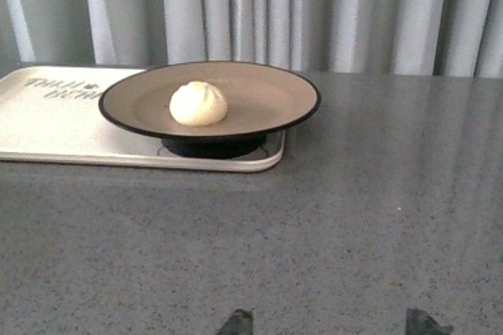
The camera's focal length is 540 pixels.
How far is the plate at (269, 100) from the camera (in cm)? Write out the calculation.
Physical span: about 21.9 cm
Opposite edges: (101, 110), (319, 94)
Span in pixels = sqrt((319 - 101)^2 + (110 - 94)^2) = 219 px
Depth = focal length * physical span / span in pixels = 540 * 21.9 / 219 = 54.0 cm
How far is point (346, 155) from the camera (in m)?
0.556
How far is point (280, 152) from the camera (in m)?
0.524
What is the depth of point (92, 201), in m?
0.468
